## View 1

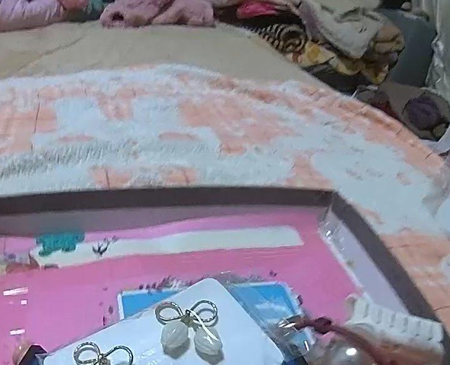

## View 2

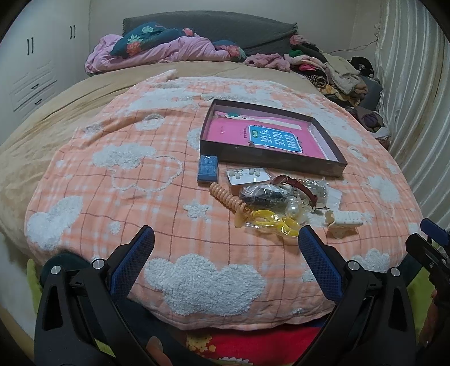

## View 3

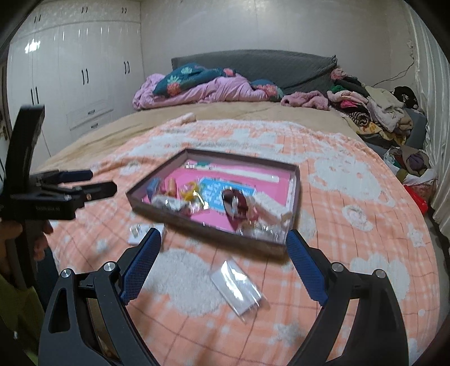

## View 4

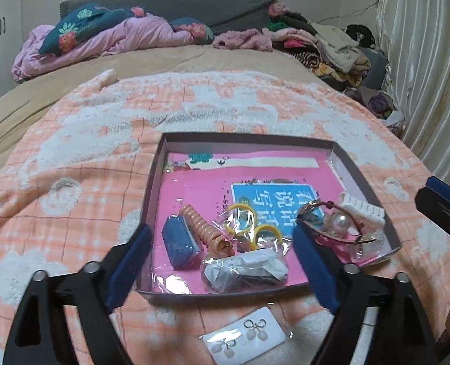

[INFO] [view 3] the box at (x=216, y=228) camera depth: 232 mm
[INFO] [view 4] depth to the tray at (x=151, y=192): 223 mm
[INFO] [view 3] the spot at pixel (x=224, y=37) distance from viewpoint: 1708 mm
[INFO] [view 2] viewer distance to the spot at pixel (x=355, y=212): 233 mm
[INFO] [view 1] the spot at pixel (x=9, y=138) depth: 405 mm
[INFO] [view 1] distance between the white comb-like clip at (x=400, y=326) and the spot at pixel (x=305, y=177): 250 mm
